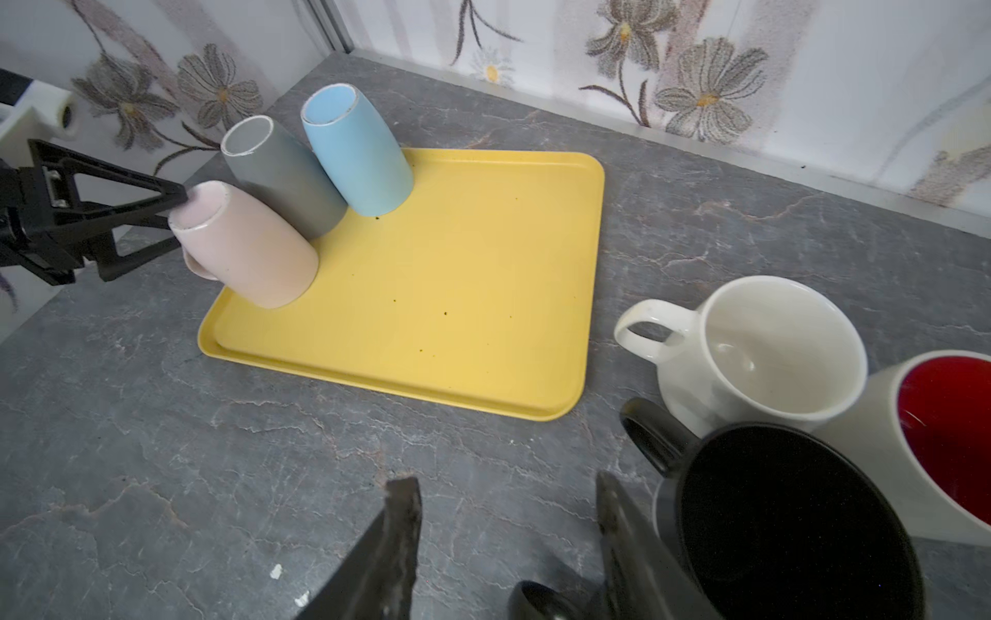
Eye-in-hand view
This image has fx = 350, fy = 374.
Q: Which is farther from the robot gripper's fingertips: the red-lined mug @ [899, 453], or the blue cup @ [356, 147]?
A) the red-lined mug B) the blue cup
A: B
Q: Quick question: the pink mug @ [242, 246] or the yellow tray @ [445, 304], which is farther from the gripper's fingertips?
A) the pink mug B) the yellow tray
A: A
